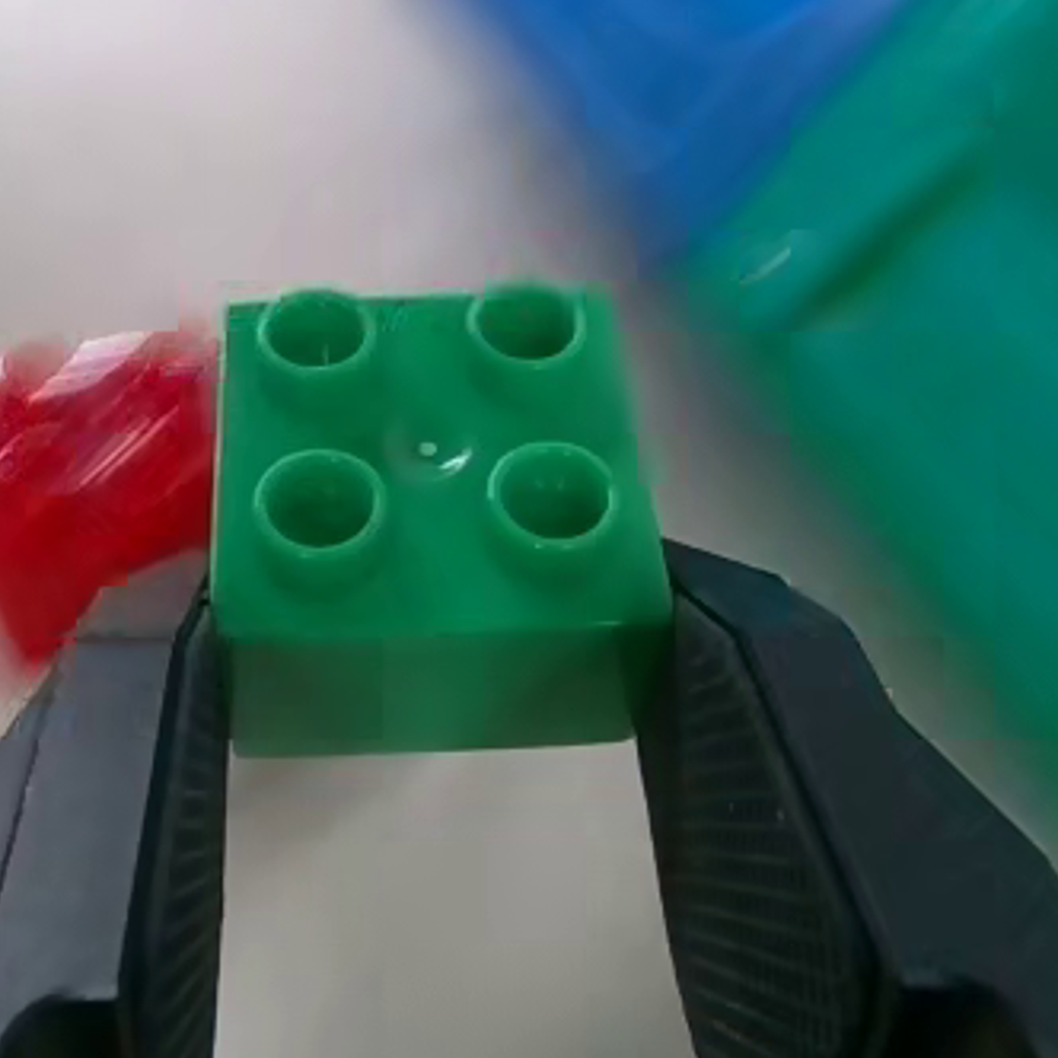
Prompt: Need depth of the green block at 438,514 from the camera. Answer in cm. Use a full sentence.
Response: The camera sees the green block at 438,514 at a depth of 8.9 cm.

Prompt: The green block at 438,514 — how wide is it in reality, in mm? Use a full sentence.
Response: Width-wise, the green block at 438,514 comes in at 31 mm.

